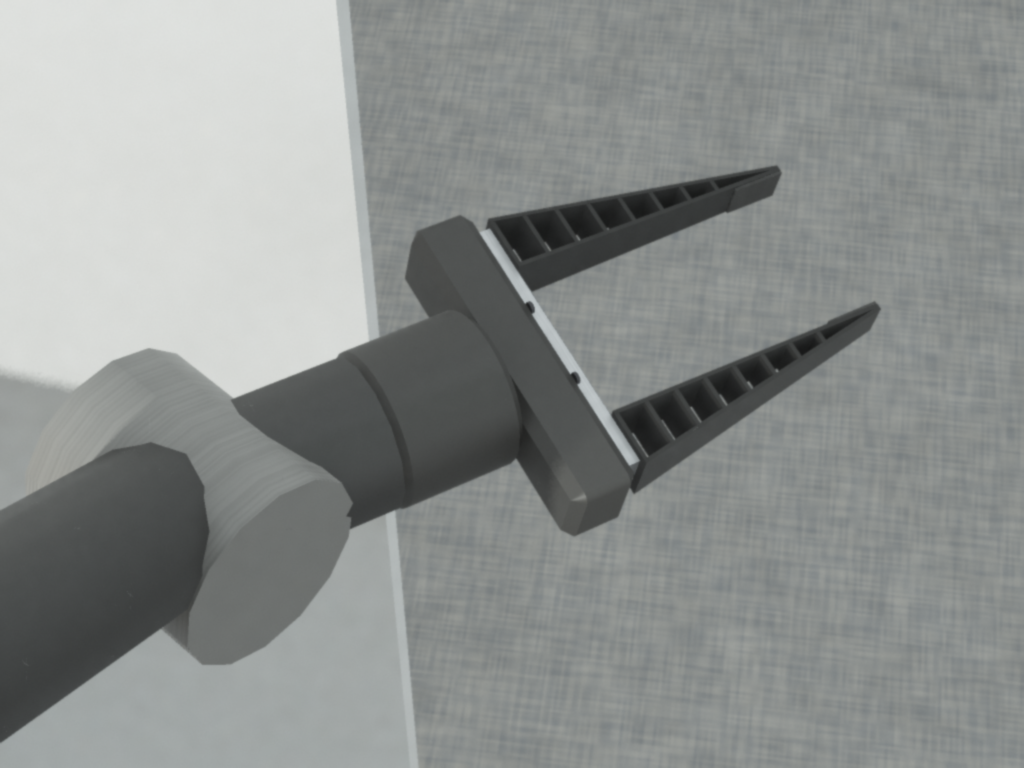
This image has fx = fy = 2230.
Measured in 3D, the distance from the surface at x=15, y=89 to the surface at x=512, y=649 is 3.3 feet.
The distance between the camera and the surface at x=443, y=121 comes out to 7.3 feet.
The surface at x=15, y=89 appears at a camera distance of 3.0 feet.
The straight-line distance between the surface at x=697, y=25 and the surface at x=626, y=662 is 2.5 feet.
